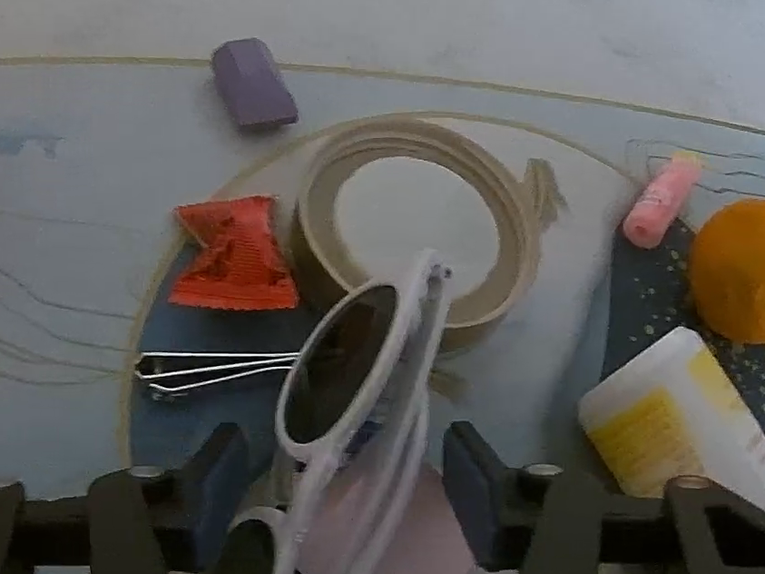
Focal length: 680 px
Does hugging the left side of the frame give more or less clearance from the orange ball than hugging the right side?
more
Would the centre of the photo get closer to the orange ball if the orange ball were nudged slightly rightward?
no
